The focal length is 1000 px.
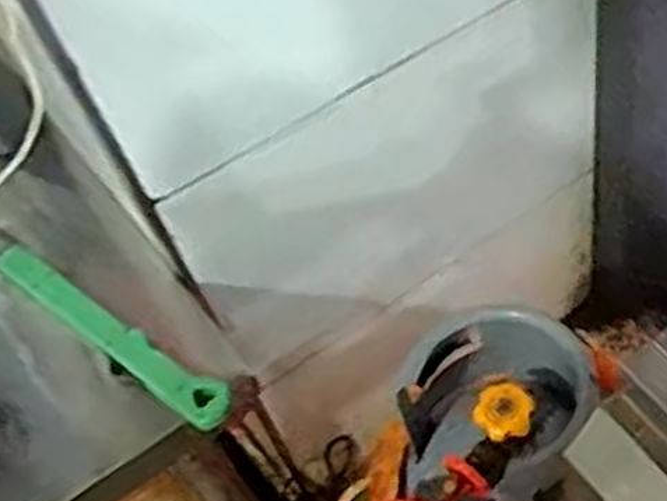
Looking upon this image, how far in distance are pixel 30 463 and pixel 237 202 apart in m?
0.27

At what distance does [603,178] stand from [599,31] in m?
0.21

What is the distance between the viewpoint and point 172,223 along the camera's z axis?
893 millimetres

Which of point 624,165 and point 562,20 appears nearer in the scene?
point 562,20

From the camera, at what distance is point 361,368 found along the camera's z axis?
115.0 centimetres

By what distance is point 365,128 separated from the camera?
0.94m

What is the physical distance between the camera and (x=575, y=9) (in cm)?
97.8

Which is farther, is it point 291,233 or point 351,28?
point 291,233

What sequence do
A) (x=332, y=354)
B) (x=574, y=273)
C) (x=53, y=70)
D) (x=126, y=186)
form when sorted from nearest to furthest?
(x=53, y=70) < (x=126, y=186) < (x=332, y=354) < (x=574, y=273)

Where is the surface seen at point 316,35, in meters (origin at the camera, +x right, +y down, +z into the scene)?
(-0.009, -0.169, 0.839)

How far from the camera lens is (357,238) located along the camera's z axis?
102.5cm

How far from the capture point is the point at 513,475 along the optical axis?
2.817 ft

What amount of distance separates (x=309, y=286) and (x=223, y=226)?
0.14 meters

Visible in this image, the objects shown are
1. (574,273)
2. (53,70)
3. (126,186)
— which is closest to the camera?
(53,70)

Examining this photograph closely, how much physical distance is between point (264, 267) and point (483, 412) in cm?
24.8

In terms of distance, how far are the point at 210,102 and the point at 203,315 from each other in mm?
244

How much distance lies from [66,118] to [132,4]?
19.5 centimetres

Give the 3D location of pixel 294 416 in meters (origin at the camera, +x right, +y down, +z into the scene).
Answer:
(-0.043, 0.189, 1.158)

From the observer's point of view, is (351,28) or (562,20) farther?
(562,20)

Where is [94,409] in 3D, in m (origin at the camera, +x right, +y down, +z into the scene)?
(-0.191, 0.132, 0.873)

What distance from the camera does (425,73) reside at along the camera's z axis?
93.7 centimetres

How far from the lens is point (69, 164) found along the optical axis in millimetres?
961

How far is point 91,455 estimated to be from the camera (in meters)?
0.83
